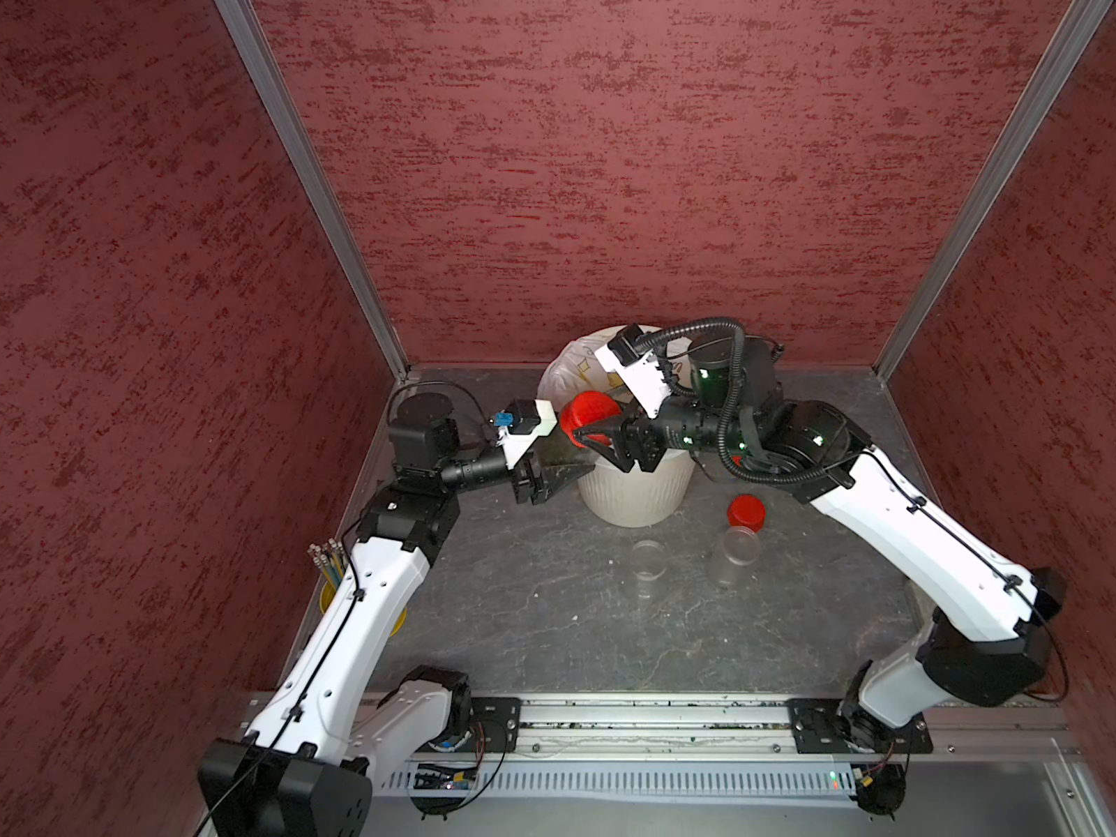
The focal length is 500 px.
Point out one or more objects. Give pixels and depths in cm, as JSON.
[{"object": "aluminium mounting rail", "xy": [554, 726], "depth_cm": 76.7}]
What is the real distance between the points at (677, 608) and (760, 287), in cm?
67.4
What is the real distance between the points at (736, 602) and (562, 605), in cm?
30.3
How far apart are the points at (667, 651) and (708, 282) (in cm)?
72.5
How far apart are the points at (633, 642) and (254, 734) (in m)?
0.556
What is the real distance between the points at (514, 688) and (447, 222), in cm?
83.7
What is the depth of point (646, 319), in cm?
114.7
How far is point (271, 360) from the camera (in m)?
0.810
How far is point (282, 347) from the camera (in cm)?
84.0
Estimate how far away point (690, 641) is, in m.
0.839
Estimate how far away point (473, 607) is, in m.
0.872
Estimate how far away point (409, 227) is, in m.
0.986
